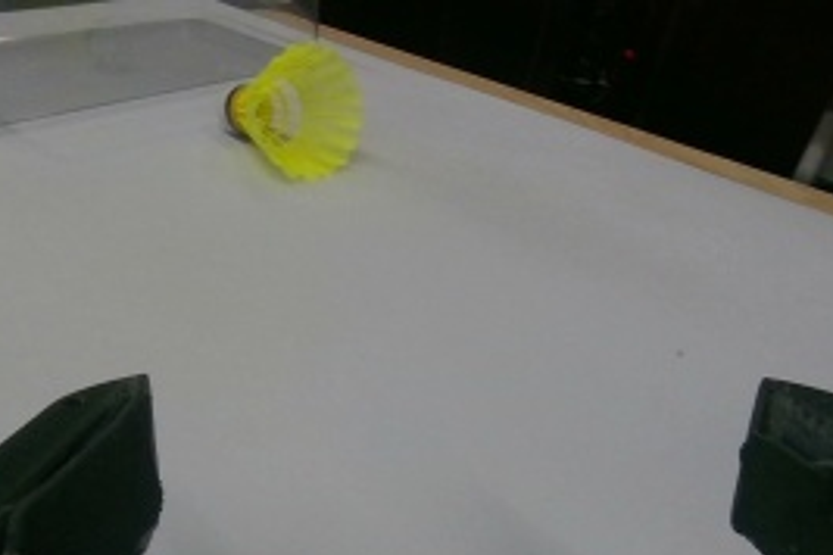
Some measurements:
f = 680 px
The real width of the yellow shuttlecock is roughly 5.8 cm.
Along the camera's viewing axis, the yellow shuttlecock is 34.3 cm out.
